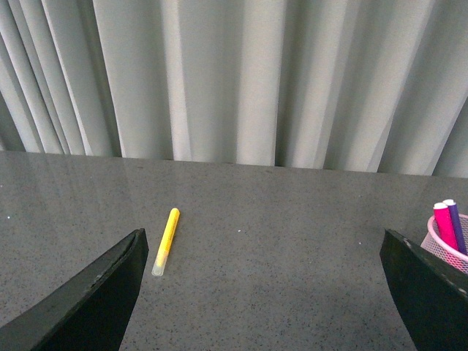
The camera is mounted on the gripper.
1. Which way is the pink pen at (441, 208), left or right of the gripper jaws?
My answer: right.
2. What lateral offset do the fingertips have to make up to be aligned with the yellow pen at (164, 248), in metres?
0.11 m left.
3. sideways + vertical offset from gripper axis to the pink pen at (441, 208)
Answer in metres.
Go 0.25 m right and 0.14 m down.
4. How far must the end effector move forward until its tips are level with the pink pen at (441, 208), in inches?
8 in or so.
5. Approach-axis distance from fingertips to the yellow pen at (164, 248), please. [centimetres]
Approx. 24 cm.
